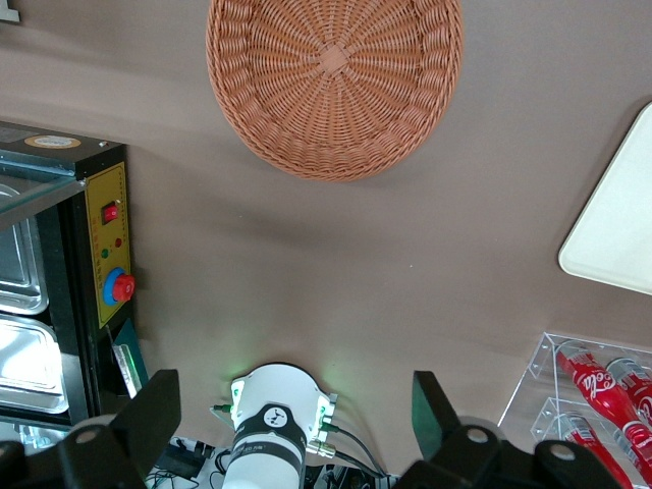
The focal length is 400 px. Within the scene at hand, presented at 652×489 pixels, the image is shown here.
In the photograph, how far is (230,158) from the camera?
56.4cm

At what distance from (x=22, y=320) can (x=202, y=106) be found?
1.337 ft

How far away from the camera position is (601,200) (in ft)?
1.825

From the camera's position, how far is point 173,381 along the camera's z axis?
0.144 metres

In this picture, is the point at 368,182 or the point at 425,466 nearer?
the point at 425,466

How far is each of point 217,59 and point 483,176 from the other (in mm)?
378

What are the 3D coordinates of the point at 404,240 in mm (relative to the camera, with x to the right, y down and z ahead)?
(116, -14, 604)

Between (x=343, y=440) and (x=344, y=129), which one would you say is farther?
(x=343, y=440)

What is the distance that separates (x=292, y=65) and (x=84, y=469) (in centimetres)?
48.7

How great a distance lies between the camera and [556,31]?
471 mm

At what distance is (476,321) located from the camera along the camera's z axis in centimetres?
66.1

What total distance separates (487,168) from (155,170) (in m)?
0.476

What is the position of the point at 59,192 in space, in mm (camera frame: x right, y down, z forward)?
(-300, -65, 437)

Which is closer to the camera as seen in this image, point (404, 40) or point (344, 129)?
point (404, 40)

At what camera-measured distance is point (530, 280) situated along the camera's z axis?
62.2cm

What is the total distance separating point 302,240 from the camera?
615 millimetres

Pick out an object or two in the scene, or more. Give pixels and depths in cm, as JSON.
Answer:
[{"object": "tray", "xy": [612, 219], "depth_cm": 56.9}]

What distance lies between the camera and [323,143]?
53.3 cm
